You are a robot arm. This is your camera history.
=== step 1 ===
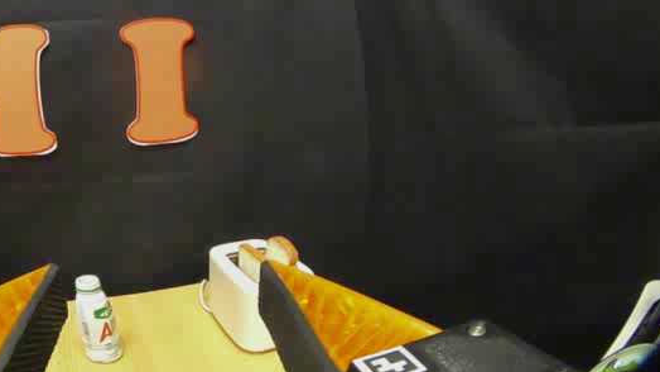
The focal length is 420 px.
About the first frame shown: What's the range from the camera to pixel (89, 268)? 81.4 cm
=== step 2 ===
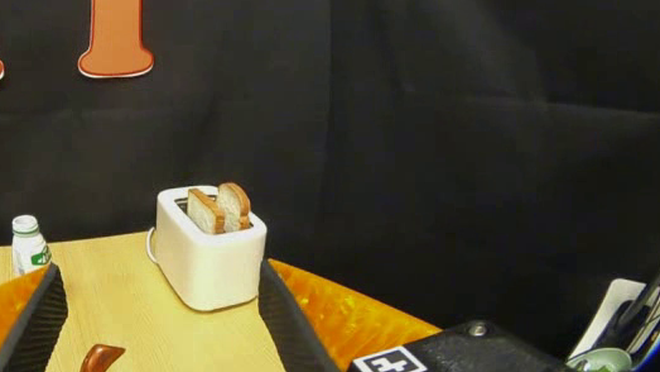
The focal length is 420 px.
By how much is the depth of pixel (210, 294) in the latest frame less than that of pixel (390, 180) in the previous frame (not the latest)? 47.6 cm
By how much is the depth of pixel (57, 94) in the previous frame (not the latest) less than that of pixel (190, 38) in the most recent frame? 10.8 cm
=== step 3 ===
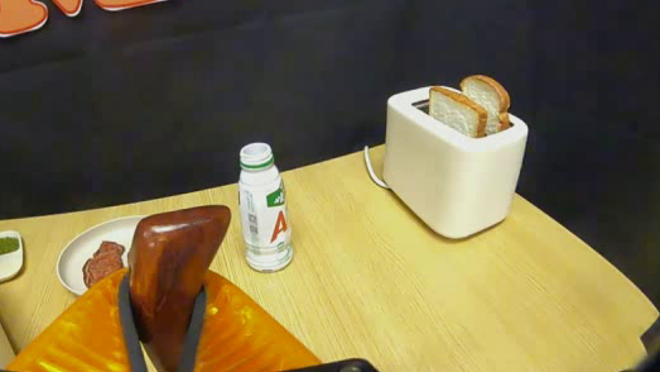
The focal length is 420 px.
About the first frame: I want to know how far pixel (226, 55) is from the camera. 85.7 cm
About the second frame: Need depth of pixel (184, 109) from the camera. 83.4 cm
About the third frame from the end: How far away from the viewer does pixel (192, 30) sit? 79.6 cm
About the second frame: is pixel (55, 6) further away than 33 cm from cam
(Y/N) Y
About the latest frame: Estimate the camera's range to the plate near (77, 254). 53.8 cm
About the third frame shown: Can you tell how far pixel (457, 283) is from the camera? 49.2 cm
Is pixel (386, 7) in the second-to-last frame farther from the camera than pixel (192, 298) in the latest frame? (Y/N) Y
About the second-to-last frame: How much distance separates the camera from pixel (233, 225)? 57.2 cm
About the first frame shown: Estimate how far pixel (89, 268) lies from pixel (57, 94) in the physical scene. 47.2 cm
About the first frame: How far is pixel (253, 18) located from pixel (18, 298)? 91.9 cm
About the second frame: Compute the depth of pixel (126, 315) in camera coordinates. 55.2 cm
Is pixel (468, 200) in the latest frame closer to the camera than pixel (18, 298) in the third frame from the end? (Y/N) N
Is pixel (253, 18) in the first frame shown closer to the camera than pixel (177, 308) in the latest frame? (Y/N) N
